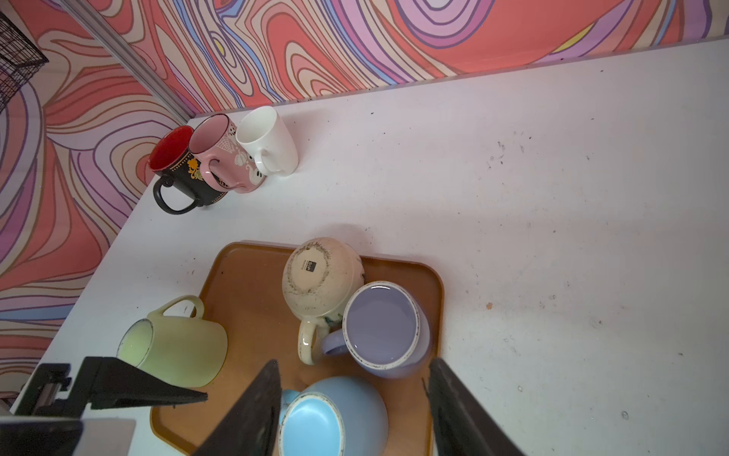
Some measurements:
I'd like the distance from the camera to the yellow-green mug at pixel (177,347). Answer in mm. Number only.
322
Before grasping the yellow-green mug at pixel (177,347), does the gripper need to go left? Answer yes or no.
yes
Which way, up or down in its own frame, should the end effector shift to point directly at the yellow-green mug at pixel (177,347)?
down
